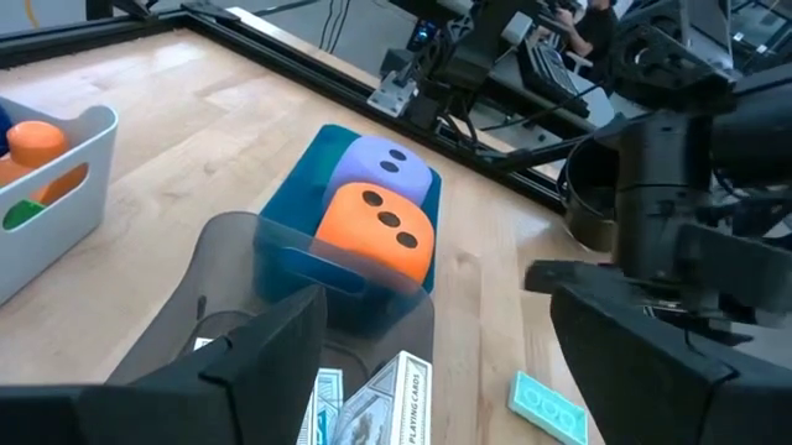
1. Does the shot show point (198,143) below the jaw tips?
no
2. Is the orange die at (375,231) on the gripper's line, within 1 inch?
no
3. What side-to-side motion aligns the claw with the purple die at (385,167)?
left 0.9 inches
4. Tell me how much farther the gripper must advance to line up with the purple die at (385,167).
9.4 inches
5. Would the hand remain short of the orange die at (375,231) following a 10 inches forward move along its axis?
no
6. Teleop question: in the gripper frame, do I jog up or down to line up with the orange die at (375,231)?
down
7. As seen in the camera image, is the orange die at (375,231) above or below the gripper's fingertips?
above
